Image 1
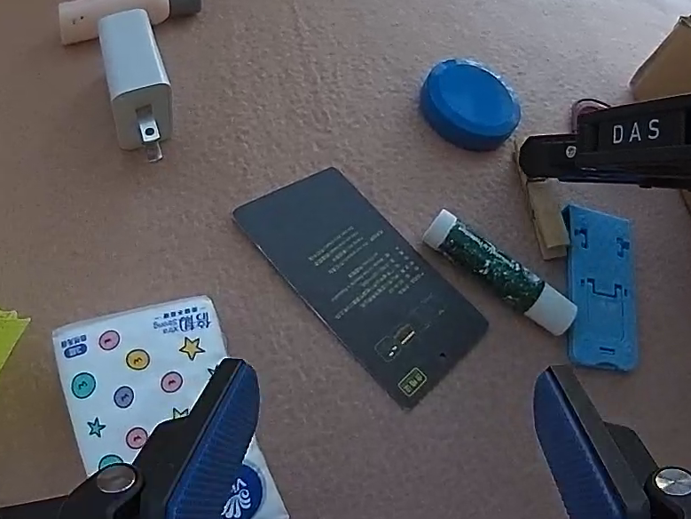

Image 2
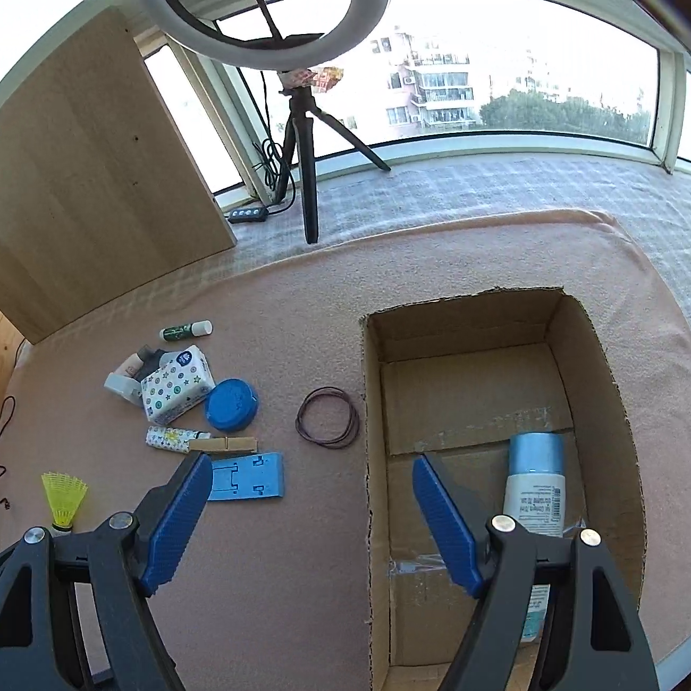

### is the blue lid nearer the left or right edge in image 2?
Left.

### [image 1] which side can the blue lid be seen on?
Right.

